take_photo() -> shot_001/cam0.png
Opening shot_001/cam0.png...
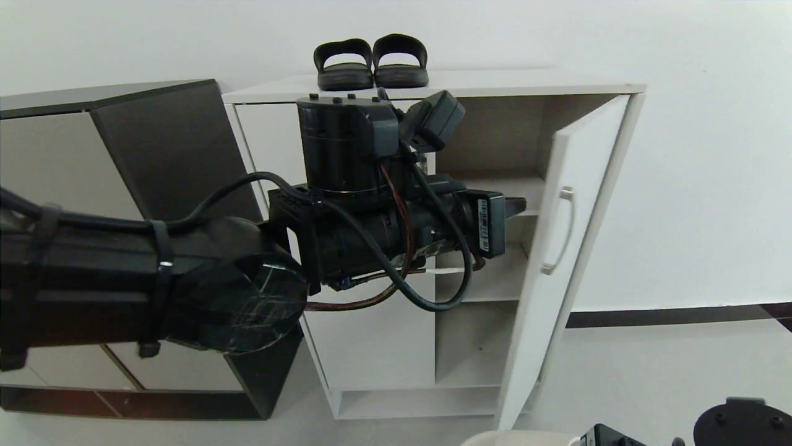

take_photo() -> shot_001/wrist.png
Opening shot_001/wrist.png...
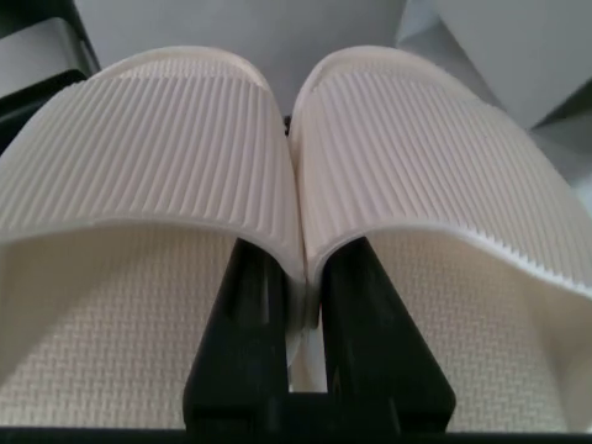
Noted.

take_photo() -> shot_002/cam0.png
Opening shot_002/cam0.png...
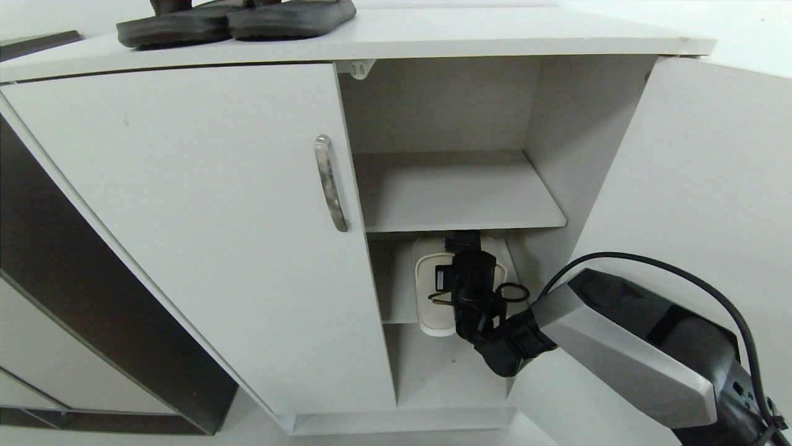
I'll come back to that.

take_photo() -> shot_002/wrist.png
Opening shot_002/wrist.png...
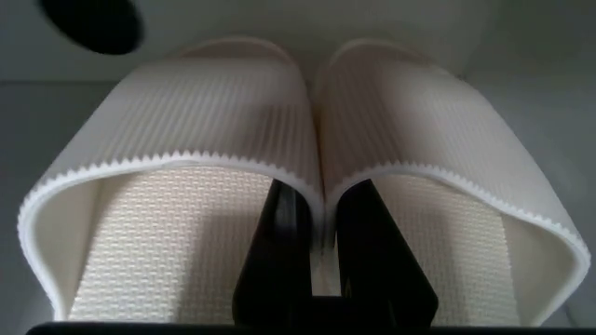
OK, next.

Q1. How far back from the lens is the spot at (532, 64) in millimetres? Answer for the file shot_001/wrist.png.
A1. Approx. 527 mm.

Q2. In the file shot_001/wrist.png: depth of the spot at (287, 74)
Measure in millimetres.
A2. Approx. 713 mm.

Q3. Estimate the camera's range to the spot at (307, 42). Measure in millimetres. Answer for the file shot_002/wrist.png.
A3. Approx. 219 mm.

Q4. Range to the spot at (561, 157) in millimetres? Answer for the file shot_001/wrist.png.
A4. Approx. 522 mm.

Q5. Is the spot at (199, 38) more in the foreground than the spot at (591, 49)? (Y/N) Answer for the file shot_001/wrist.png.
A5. N.

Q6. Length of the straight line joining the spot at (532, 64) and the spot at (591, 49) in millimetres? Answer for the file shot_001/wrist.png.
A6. Approx. 65 mm.

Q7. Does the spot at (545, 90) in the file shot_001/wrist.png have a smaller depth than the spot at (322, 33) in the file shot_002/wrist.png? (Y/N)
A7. N.

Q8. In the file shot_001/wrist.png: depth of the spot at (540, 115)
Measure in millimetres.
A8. Approx. 542 mm.

